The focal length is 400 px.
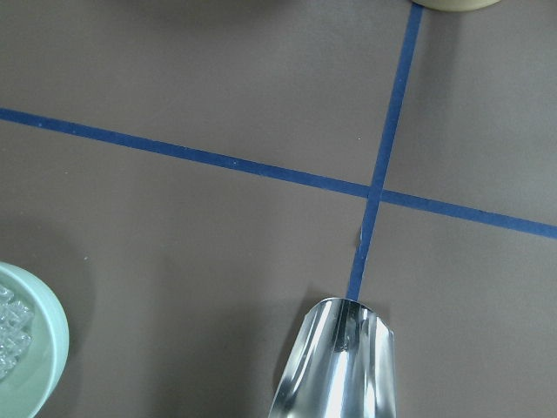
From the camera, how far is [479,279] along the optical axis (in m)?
0.326

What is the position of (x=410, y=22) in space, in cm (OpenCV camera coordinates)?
(10.7, -15.2, 32.9)

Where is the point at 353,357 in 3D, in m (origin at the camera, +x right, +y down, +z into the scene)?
(0.057, 0.115, 0.310)

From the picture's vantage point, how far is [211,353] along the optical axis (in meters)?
0.336

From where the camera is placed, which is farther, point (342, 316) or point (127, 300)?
point (127, 300)

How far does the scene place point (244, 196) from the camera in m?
0.334

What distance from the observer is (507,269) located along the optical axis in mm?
325

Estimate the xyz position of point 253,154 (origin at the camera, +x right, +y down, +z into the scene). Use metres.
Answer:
(-0.021, -0.044, 0.334)

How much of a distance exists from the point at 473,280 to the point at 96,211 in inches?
12.51

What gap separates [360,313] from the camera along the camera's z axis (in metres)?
0.320

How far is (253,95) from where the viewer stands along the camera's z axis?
13.13 inches

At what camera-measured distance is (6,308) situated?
13.17 inches

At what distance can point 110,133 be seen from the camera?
1.111 feet

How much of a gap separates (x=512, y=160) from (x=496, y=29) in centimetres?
10.8

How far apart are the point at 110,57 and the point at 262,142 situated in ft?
0.481

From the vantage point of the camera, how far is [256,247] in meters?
0.334

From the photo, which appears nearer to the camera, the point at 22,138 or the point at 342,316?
the point at 342,316

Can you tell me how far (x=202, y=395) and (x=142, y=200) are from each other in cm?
17.1

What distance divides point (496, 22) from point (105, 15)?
1.061ft

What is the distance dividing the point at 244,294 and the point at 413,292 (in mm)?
139

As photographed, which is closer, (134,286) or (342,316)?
(342,316)
